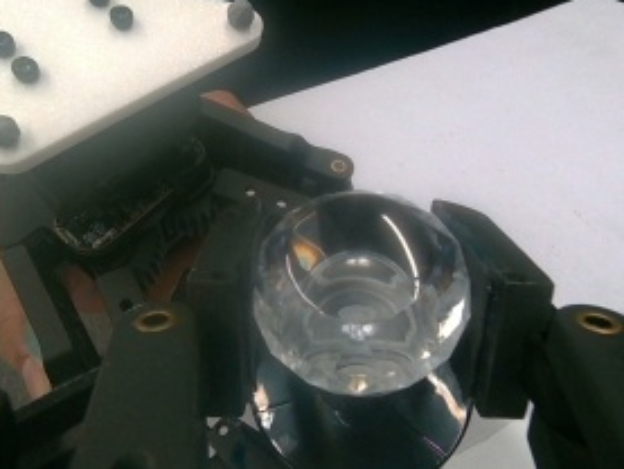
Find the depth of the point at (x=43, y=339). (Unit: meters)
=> The point at (x=43, y=339) is at a depth of 0.120 m.
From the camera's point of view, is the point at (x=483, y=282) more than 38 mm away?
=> yes
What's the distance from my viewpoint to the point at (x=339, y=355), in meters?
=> The distance between the lens and the point at (x=339, y=355) is 0.074 m.
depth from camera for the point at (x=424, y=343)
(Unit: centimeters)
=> The point at (x=424, y=343) sits 7.6 cm from the camera.
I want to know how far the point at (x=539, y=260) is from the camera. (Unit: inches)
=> The depth of the point at (x=539, y=260) is 10.6 in.
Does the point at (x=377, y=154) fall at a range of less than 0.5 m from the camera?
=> yes
